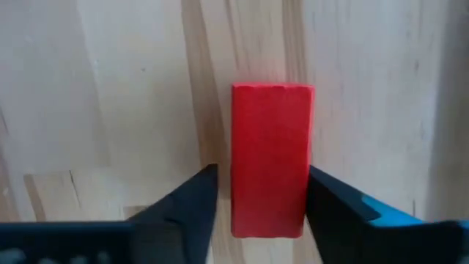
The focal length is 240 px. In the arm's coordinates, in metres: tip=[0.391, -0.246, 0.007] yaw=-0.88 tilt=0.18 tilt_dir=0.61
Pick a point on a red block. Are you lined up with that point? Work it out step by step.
Red block: at (271, 161)
Spot straight below the gripper: (262, 172)
Error right in the picture: about 0.002 m
Error up in the picture: about 0.012 m
Picture right, in the arm's axes = (cos(yaw), sin(yaw)) = (cos(-0.88), sin(-0.88)) = (0.637, -0.771)
Picture up, in the arm's axes = (-sin(yaw), cos(yaw)) = (0.771, 0.637)
Move = error right * picture right + error up * picture up = 0.002 * (0.637, -0.771) + 0.012 * (0.771, 0.637) = (0.011, 0.006) m
New position = tip + move = (0.391, -0.246) + (0.011, 0.006) = (0.402, -0.240) m
Distance to move = sqrt(0.011^2 + 0.006^2) = 0.013 m
Lined up (within 0.02 m)? 0.013 < 0.02, so yes
